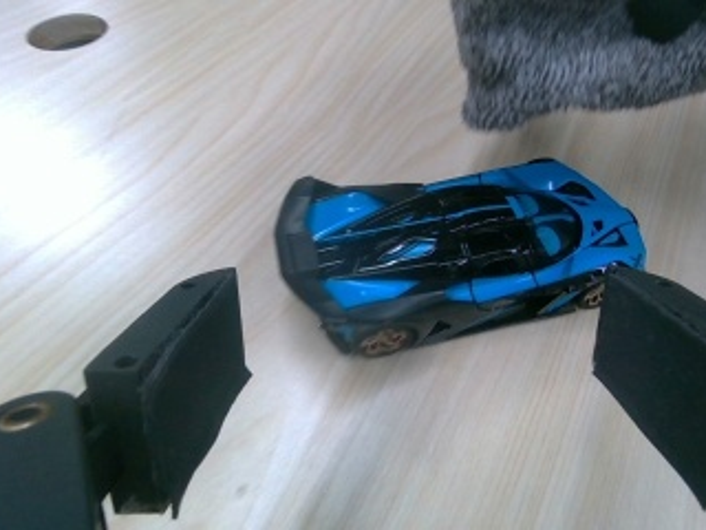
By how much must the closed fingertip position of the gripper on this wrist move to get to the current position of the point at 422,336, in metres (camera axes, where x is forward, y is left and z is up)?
(0.063, -0.011, -0.019)

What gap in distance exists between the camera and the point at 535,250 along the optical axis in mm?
179

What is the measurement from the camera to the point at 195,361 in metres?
0.073

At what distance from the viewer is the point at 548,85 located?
15.3cm

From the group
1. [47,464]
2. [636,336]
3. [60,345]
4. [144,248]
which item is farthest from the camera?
[144,248]

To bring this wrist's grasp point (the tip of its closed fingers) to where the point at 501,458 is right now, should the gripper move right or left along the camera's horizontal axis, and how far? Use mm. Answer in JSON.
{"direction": "right", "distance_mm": 35}

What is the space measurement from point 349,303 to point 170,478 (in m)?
0.101

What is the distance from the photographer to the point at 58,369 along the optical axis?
17.8 centimetres

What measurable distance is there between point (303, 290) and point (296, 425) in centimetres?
4.6

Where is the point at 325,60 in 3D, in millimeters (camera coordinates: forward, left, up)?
(308, 17, 131)

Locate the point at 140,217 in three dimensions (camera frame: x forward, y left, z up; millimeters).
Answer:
(224, 98, 22)

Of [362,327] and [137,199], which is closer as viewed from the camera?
[362,327]

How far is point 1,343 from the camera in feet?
0.607

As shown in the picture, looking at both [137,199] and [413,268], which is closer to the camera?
[413,268]

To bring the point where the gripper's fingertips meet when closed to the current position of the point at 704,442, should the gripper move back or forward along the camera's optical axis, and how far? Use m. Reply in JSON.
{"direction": "back", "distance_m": 0.051}

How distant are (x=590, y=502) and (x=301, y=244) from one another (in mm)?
129

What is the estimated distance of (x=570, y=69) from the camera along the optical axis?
151 millimetres

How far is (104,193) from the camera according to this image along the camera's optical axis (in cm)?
23.4

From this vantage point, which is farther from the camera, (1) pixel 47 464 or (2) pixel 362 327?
(2) pixel 362 327

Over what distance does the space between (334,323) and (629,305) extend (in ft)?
0.325

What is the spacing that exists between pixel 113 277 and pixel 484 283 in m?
0.151

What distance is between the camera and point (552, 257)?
17.9cm

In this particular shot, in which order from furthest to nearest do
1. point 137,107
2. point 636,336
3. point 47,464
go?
point 137,107 → point 636,336 → point 47,464

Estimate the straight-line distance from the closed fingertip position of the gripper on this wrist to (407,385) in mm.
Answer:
71

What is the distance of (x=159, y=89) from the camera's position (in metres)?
0.287

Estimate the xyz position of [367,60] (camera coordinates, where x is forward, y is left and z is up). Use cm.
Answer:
(30.9, -1.0, 13.2)

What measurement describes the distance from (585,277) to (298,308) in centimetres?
11.2
